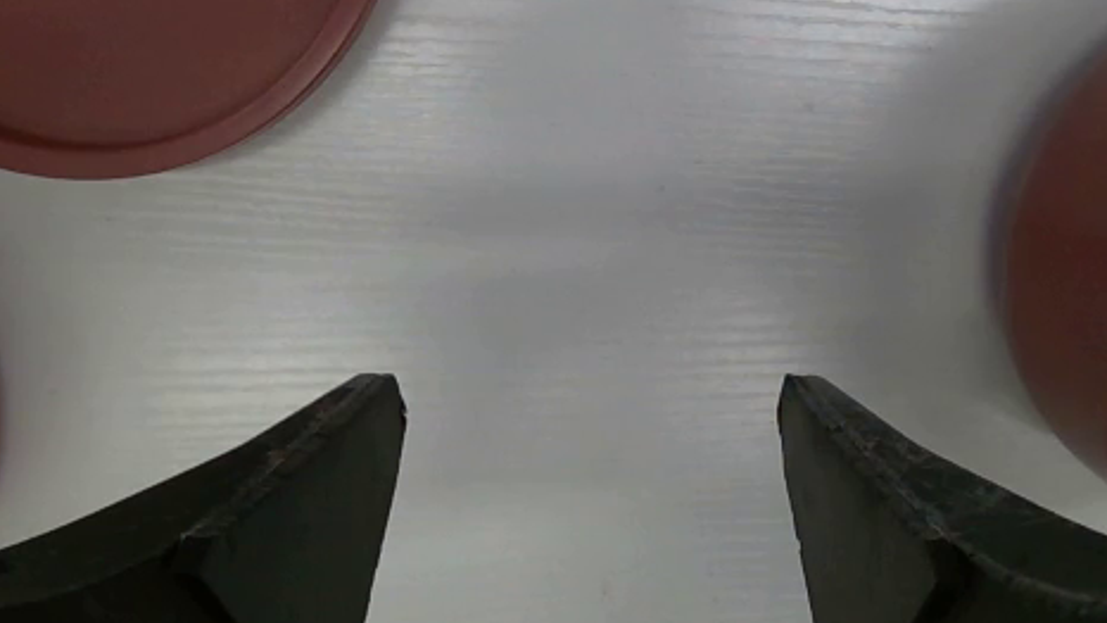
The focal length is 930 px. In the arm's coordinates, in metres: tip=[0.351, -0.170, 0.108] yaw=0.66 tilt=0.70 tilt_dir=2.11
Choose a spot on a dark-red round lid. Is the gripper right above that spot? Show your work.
Dark-red round lid: at (29, 34)
Going straight down, the gripper lands at: (564, 280)
Gap right in the picture ≈ -0.121 m
Gap up in the picture ≈ 0.062 m
Picture right, in the arm's axes = (cos(yaw), sin(yaw)) = (cos(0.66), sin(0.66)) = (0.790, 0.613)
Picture up, in the arm's axes = (-sin(yaw), cos(yaw)) = (-0.613, 0.790)
Move = gap right · picture right + gap up · picture up = -0.121 · (0.790, 0.613) + 0.062 · (-0.613, 0.790) = (-0.134, -0.025) m
Target = tip + move = (0.351, -0.170) + (-0.134, -0.025) = (0.217, -0.195) m
Length of the move = √((-0.134)² + (-0.025)²) = 0.136 m
Lined up (within 0.02 m)? 0.136 ≥ 0.02, so no
